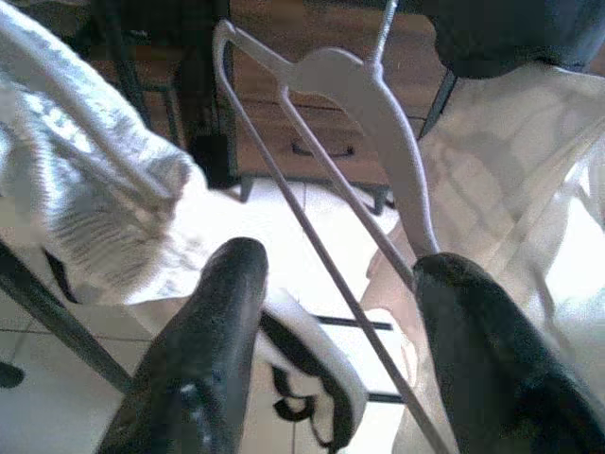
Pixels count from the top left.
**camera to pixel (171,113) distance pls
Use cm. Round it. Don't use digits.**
Eighty centimetres

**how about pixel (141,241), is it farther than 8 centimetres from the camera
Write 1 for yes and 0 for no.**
1

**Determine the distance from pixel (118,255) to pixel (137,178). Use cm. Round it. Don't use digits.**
Four centimetres

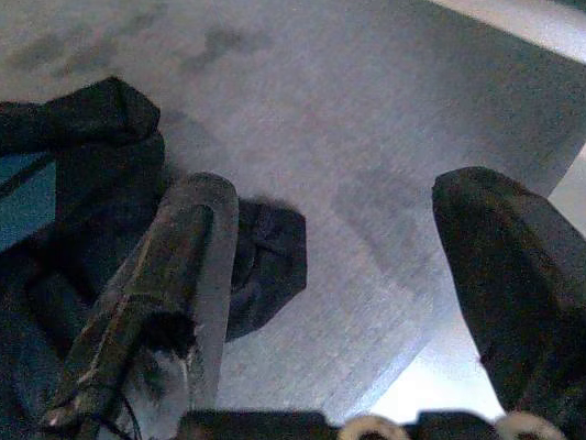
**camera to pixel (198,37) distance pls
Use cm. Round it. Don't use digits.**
Thirty-two centimetres

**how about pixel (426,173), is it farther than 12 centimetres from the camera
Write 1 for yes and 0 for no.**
1

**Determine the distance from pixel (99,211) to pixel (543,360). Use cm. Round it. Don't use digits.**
Twenty-one centimetres

